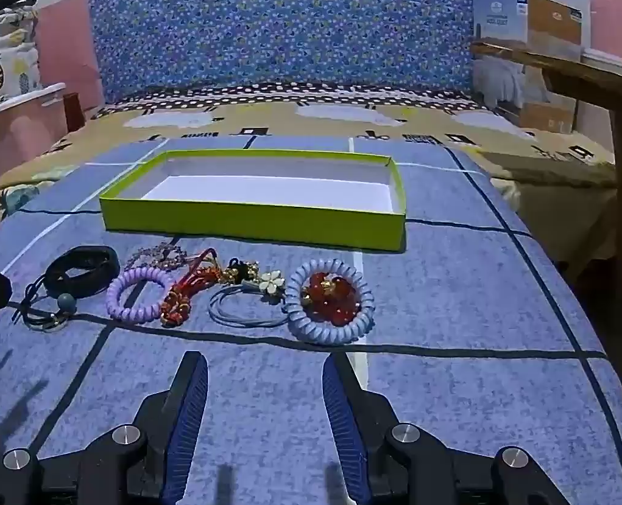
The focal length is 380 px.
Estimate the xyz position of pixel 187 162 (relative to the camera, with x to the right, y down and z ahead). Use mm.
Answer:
(-151, -113, 440)

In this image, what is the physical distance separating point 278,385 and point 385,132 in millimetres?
864

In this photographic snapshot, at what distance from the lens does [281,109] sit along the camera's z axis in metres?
1.151

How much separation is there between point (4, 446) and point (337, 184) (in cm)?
38.9

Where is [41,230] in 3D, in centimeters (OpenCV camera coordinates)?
(-28.5, -2.7, 32.5)

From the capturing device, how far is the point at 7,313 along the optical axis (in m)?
0.213

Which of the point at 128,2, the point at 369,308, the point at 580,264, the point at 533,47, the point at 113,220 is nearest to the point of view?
the point at 369,308

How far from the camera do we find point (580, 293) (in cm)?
77.4

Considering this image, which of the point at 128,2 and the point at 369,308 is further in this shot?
the point at 128,2

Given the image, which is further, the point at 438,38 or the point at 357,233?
the point at 438,38

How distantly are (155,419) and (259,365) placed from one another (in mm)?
120

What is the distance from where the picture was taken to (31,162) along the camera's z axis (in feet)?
2.482

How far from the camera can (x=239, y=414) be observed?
0.551ft

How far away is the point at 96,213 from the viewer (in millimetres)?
360

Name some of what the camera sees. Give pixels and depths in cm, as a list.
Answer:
- bed [448, 396]: 18.1 cm

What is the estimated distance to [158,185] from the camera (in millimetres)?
421

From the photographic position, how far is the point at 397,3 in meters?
1.297

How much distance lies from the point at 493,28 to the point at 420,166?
1.184m
